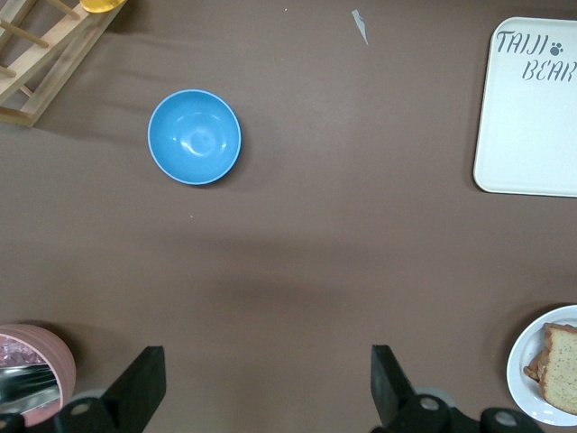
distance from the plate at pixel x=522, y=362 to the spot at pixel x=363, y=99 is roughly 522mm
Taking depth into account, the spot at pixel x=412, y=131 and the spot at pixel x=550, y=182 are 244mm apart.
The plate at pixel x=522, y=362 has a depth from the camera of 598mm.
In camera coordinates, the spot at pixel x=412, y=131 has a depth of 551mm.
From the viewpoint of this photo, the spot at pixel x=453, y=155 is 557mm away.
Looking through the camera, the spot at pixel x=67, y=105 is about 540mm away.
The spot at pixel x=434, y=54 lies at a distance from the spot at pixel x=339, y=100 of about 160mm.
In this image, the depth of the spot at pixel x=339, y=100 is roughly 543mm.
